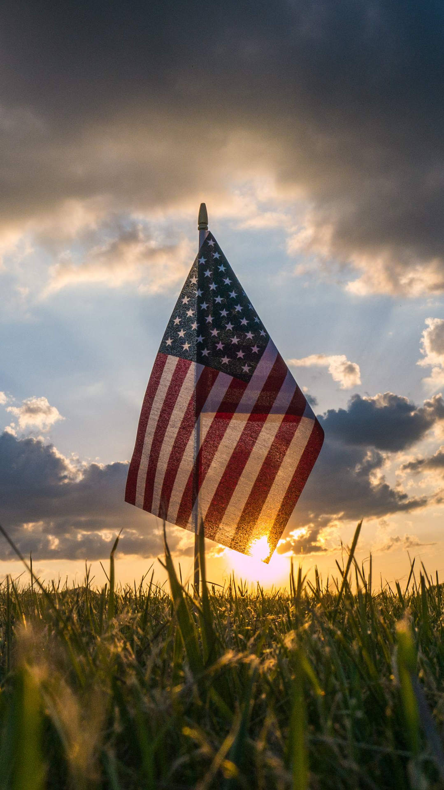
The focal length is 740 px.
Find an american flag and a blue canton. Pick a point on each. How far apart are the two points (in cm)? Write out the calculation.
American flag: pixel (222, 418), depth ≈ 84.3 cm
Blue canton: pixel (216, 318), depth ≈ 85.5 cm
Gap in the image plane ≈ 11.6 cm
Depth gap = 85.5 - 84.3 = 1.2 cm
Total distance = √(gap in the image plane² + depth gap²) = √(11.6² + 1.2²) = 11.7 cm
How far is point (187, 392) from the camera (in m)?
0.84
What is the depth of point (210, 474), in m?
0.83
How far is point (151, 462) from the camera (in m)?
0.84
